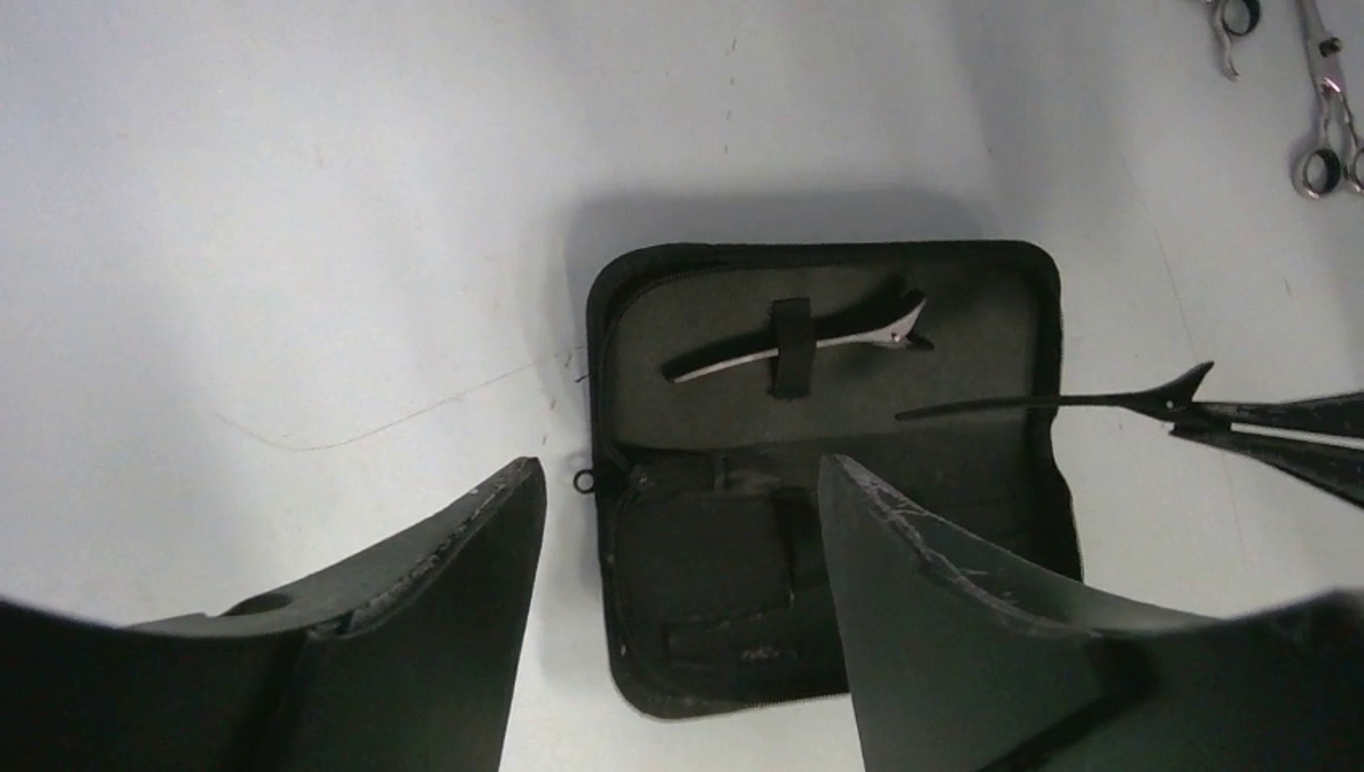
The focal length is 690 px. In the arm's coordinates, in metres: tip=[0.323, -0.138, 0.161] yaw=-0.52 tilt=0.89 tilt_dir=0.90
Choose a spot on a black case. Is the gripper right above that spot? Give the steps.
Black case: pixel (708, 449)
Spot straight below the gripper: (622, 436)
Error right in the image: about 0.036 m
Error up in the image: about -0.007 m
Image right, in the arm's axes = (cos(yaw), sin(yaw)) = (cos(-0.52), sin(-0.52)) = (0.868, -0.497)
Image up, in the arm's axes = (-sin(yaw), cos(yaw)) = (0.497, 0.868)
Move = error right * image right + error up * image up = 0.036 * (0.868, -0.497) + (-0.007) * (0.497, 0.868) = (0.028, -0.024) m
Goal = tip + move = (0.323, -0.138) + (0.028, -0.024) = (0.351, -0.162) m
Length of the move = sqrt(0.028^2 + (-0.024)^2) = 0.037 m
Lined up (within 0.02 m)? 0.037 >= 0.02, so no
